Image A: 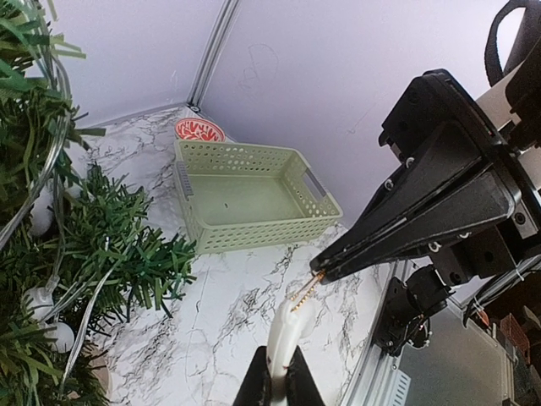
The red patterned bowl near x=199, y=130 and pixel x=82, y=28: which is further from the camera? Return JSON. {"answer": "red patterned bowl near x=199, y=130"}
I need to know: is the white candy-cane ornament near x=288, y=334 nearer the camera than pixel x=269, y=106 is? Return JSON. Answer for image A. {"answer": true}
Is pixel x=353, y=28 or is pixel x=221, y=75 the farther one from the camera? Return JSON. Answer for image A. {"answer": "pixel x=221, y=75"}
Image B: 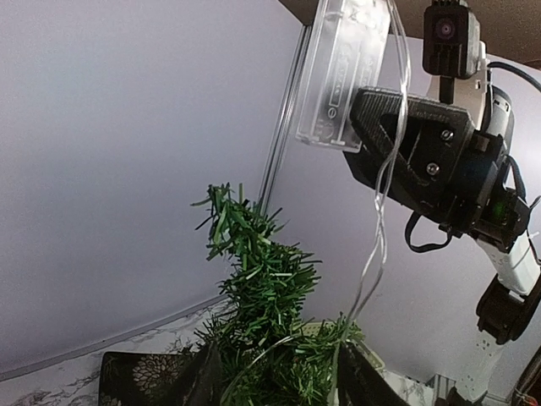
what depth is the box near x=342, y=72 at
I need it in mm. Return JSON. {"answer_mm": 109}
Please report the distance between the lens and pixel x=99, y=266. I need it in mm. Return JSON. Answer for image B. {"answer_mm": 521}
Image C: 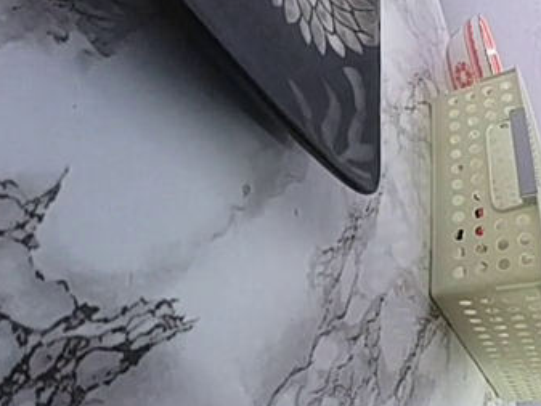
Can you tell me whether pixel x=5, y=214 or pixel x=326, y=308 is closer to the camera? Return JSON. {"answer": "pixel x=5, y=214"}
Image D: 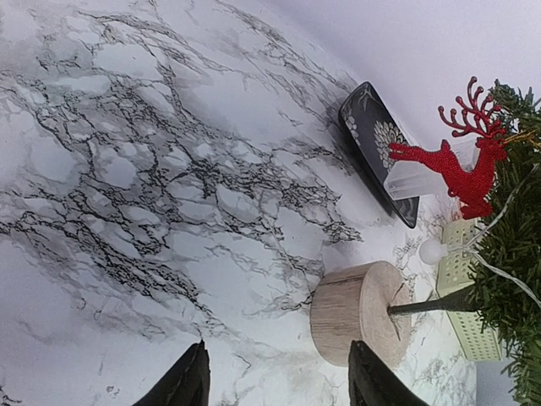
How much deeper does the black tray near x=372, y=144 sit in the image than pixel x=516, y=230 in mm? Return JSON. {"answer_mm": 268}
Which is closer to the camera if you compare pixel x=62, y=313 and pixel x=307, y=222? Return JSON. {"answer": "pixel x=62, y=313"}
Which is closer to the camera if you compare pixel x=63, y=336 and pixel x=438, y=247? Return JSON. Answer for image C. {"answer": "pixel x=63, y=336"}
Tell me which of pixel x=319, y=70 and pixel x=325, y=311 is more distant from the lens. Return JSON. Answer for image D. {"answer": "pixel x=319, y=70"}
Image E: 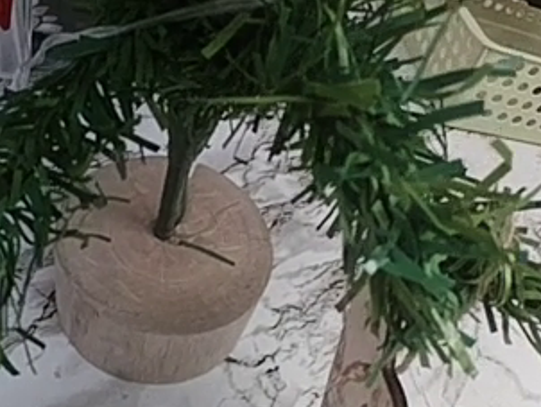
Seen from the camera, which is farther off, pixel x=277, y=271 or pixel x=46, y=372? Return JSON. {"answer": "pixel x=277, y=271"}
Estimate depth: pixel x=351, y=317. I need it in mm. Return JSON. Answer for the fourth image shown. {"answer_mm": 195}
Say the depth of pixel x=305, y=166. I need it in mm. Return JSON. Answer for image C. {"answer_mm": 232}
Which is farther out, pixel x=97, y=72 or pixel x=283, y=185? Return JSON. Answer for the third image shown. {"answer": "pixel x=283, y=185"}
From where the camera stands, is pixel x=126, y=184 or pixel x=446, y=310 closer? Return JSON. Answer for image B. {"answer": "pixel x=126, y=184"}
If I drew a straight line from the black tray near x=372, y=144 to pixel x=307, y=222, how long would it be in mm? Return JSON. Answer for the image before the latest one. {"answer_mm": 209}
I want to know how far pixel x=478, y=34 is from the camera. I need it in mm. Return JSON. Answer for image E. {"answer_mm": 390}
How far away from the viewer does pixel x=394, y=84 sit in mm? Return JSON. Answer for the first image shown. {"answer_mm": 552}
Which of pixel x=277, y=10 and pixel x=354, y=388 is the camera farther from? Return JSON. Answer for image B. {"answer": "pixel x=277, y=10"}
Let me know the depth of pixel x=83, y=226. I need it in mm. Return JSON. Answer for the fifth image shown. {"answer_mm": 241}
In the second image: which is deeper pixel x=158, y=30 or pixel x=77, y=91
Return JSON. {"answer": "pixel x=158, y=30"}
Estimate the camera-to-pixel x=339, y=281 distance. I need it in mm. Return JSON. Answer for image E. {"answer_mm": 326}
